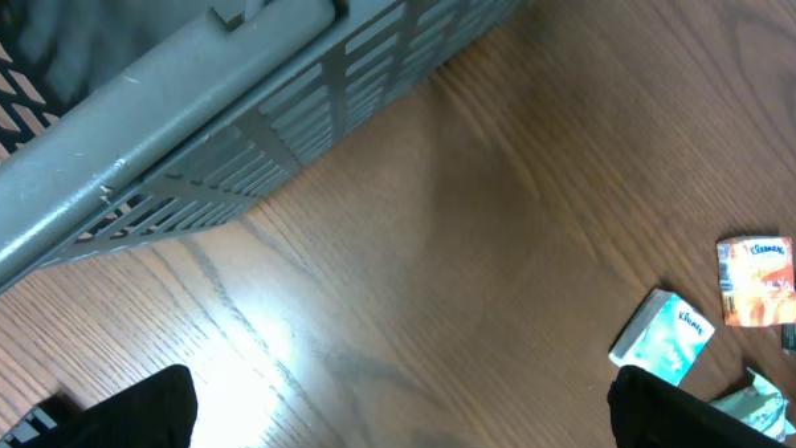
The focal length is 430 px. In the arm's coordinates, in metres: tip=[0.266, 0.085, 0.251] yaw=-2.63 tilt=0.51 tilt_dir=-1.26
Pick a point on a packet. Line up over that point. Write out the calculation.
Packet: at (756, 404)
Going straight down, the gripper lands at: (362, 293)
Offset right in the picture ≈ 0.330 m
Offset up in the picture ≈ -0.089 m
Picture right, in the arm's axes = (cos(yaw), sin(yaw)) = (cos(-2.63), sin(-2.63)) = (-0.872, -0.490)
Picture up, in the arm's axes = (-sin(yaw), cos(yaw)) = (0.490, -0.872)
Move = offset right × picture right + offset up × picture up = 0.330 × (-0.872, -0.490) + (-0.089) × (0.490, -0.872) = (-0.331, -0.084) m
New position = tip + move = (0.266, 0.085) + (-0.331, -0.084) = (-0.065, 0.001) m
Length of the move = √((-0.331)² + (-0.084)²) = 0.341 m
Lined up before moving (within 0.02 m)? 0.341 ≥ 0.02, so no
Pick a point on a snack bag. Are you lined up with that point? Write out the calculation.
Snack bag: at (756, 257)
Going straight down, the gripper lands at: (362, 293)
Offset right in the picture ≈ 0.324 m
Offset up in the picture ≈ 0.034 m
Picture right, in the arm's axes = (cos(yaw), sin(yaw)) = (cos(-2.63), sin(-2.63)) = (-0.872, -0.490)
Picture up, in the arm's axes = (-sin(yaw), cos(yaw)) = (0.490, -0.872)
Move = offset right × picture right + offset up × picture up = 0.324 × (-0.872, -0.490) + 0.034 × (0.490, -0.872) = (-0.266, -0.188) m
New position = tip + move = (0.266, 0.085) + (-0.266, -0.188) = (0.000, -0.103) m
Length of the move = √((-0.266)² + (-0.188)²) = 0.326 m
Lined up (within 0.02 m)? 0.326 ≥ 0.02, so no
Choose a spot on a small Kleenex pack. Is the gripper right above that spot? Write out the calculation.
Small Kleenex pack: at (668, 332)
Going straight down, the gripper lands at: (362, 293)
Offset right in the picture ≈ 0.247 m
Offset up in the picture ≈ -0.028 m
Picture right, in the arm's axes = (cos(yaw), sin(yaw)) = (cos(-2.63), sin(-2.63)) = (-0.872, -0.490)
Picture up, in the arm's axes = (-sin(yaw), cos(yaw)) = (0.490, -0.872)
Move = offset right × picture right + offset up × picture up = 0.247 × (-0.872, -0.490) + (-0.028) × (0.490, -0.872) = (-0.229, -0.097) m
New position = tip + move = (0.266, 0.085) + (-0.229, -0.097) = (0.037, -0.012) m
Length of the move = √((-0.229)² + (-0.097)²) = 0.249 m
Lined up (within 0.02 m)? 0.249 ≥ 0.02, so no
